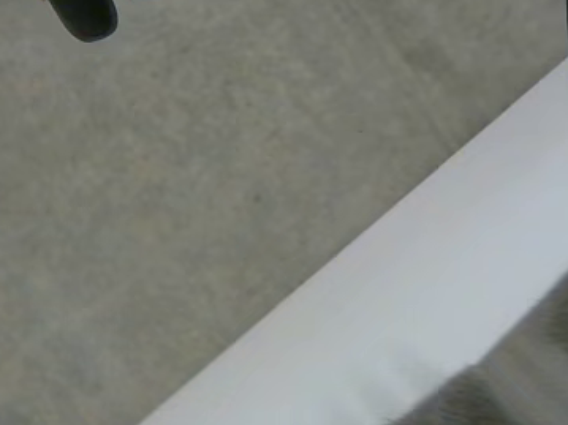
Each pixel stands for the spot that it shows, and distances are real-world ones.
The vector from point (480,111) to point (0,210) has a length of 19.8 in.
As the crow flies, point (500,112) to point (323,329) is 13.1 in.
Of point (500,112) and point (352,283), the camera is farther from point (500,112).
